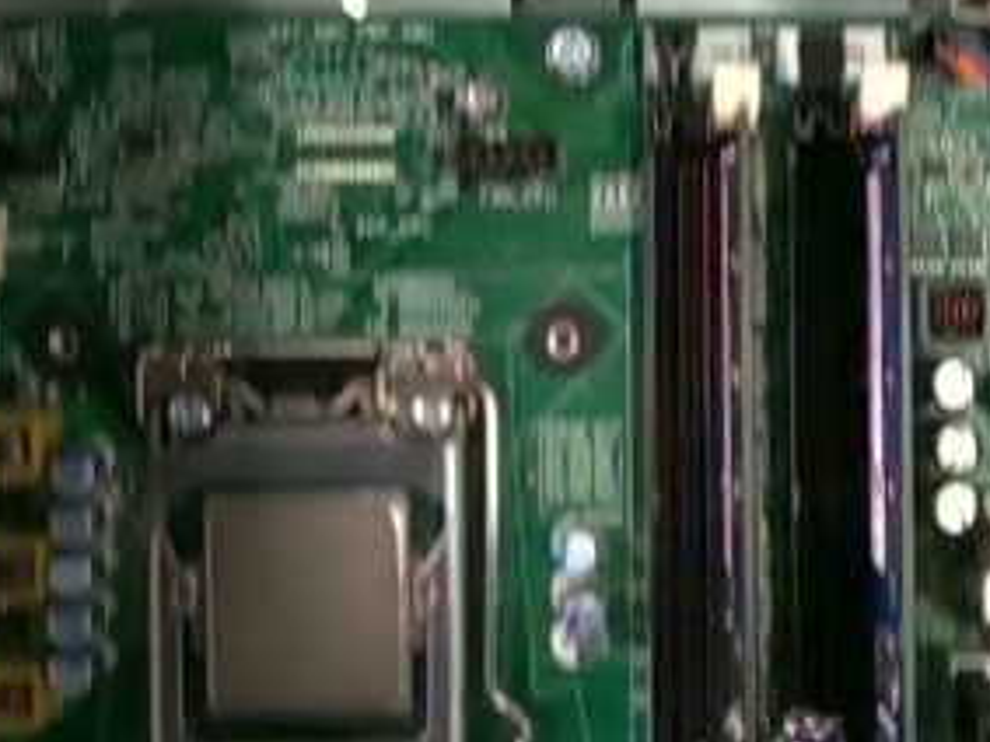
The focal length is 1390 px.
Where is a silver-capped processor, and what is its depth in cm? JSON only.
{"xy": [309, 603], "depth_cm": 20.2}
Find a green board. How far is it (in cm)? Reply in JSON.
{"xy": [369, 155], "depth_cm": 21.0}
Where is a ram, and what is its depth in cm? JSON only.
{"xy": [694, 449], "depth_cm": 20.6}
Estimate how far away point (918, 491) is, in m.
0.203
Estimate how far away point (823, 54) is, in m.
0.212
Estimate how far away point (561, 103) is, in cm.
21.2
